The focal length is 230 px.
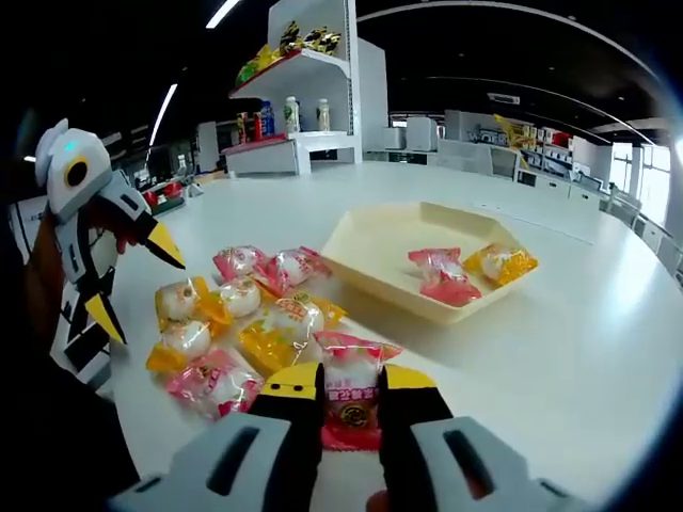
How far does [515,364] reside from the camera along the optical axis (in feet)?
0.350

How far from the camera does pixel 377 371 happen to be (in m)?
0.095

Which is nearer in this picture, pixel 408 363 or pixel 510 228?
pixel 408 363

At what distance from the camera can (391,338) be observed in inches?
5.61

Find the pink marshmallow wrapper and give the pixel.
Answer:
[349,396]

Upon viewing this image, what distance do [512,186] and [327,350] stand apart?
2.779 ft

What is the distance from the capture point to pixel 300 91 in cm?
90.5

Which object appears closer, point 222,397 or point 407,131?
point 222,397

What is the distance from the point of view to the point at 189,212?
48.4cm

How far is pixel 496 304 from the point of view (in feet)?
0.522

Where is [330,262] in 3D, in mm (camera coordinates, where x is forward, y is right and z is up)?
(172, -17, -4)

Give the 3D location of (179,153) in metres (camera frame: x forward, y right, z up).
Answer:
(3.971, -4.343, 2.636)

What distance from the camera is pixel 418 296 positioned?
128 millimetres

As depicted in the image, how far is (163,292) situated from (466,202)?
51.3cm

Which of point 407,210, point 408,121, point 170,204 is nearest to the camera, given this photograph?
point 407,210

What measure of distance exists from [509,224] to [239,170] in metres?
1.188

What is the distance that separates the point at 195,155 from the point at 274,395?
21.273ft

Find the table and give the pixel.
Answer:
[554, 341]

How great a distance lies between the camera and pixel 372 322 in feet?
0.512
